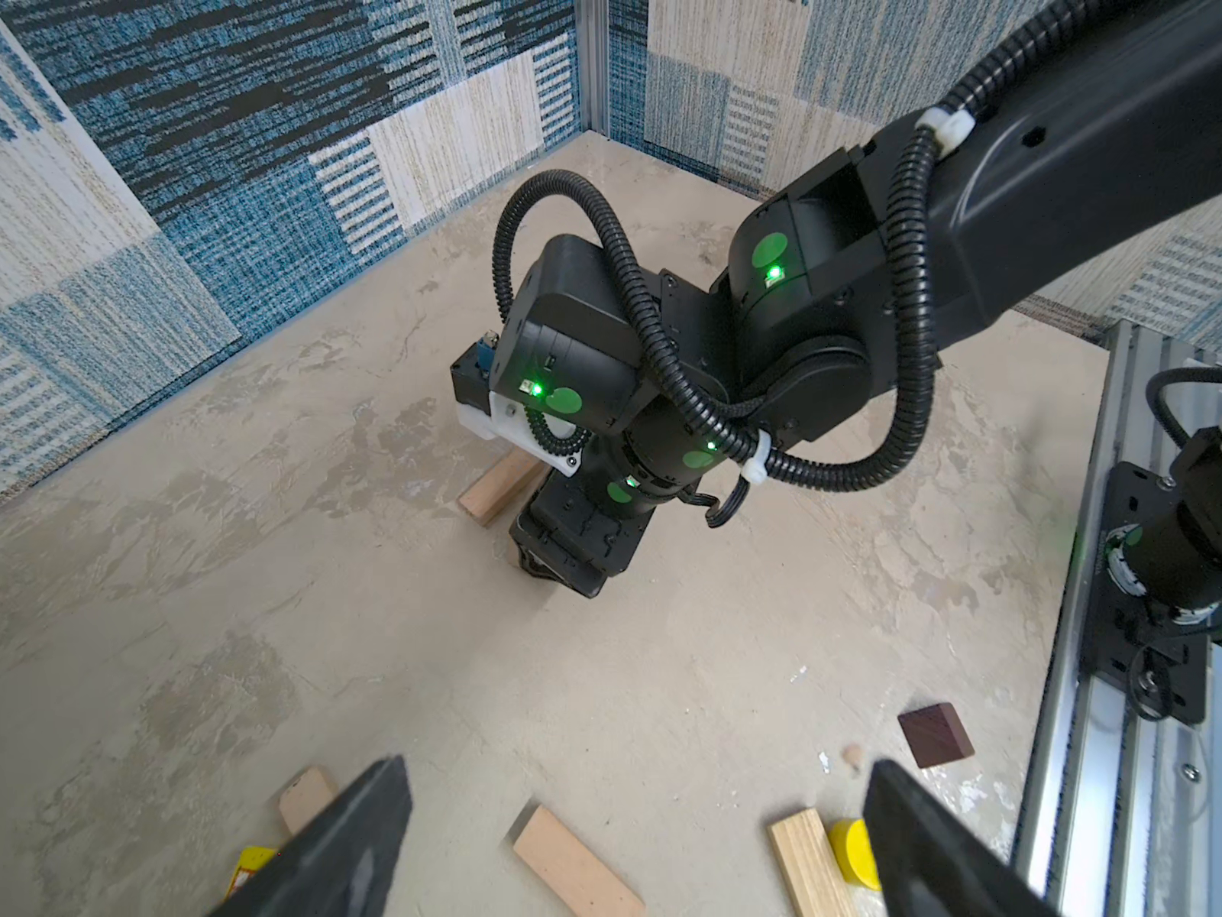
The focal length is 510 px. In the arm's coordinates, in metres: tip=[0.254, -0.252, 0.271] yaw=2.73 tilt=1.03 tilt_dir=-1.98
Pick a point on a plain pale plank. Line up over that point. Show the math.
Plain pale plank: at (571, 870)
Spot straight below the gripper: (632, 774)
Gap right in the picture ≈ -0.034 m
Gap up in the picture ≈ -0.043 m
Picture right, in the arm's axes = (cos(yaw), sin(yaw)) = (cos(2.73), sin(2.73)) = (-0.916, 0.400)
Picture up, in the arm's axes = (-sin(yaw), cos(yaw)) = (-0.400, -0.916)
Move = gap right × picture right + gap up × picture up = -0.034 × (-0.916, 0.400) + (-0.043) × (-0.400, -0.916) = (0.048, 0.026) m
Goal = tip + move = (0.254, -0.252) + (0.048, 0.026) = (0.302, -0.226) m
Length of the move = √(0.048² + 0.026²) = 0.055 m
Already lined up (within 0.02 m)? 0.055 ≥ 0.02, so no
